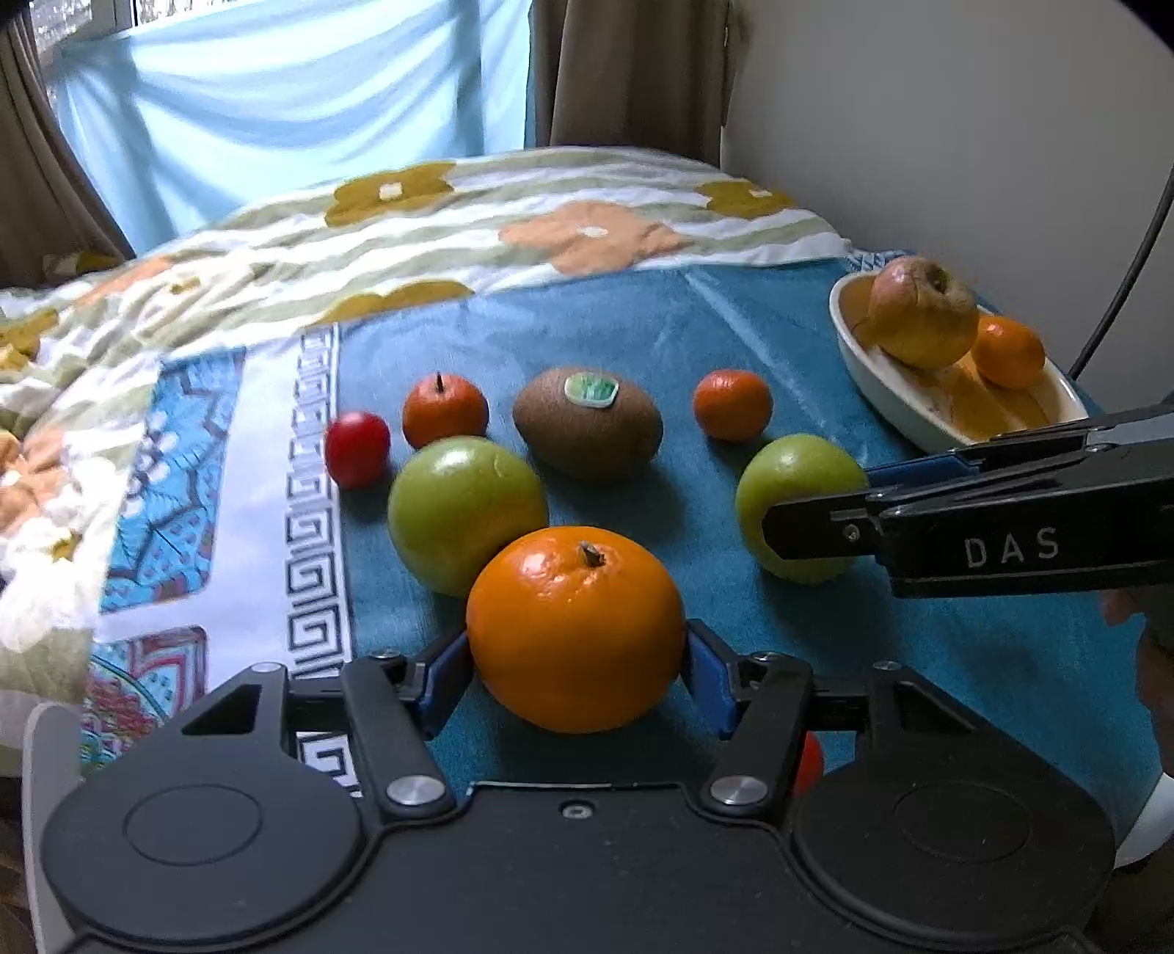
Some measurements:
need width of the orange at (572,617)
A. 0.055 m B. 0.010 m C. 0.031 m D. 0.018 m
A. 0.055 m
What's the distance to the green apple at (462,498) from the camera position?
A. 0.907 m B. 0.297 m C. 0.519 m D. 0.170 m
D. 0.170 m
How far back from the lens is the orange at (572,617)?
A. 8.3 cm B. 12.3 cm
B. 12.3 cm
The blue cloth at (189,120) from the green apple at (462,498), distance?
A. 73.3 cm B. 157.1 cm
B. 157.1 cm
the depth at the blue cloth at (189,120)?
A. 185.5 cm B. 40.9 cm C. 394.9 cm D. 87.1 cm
D. 87.1 cm
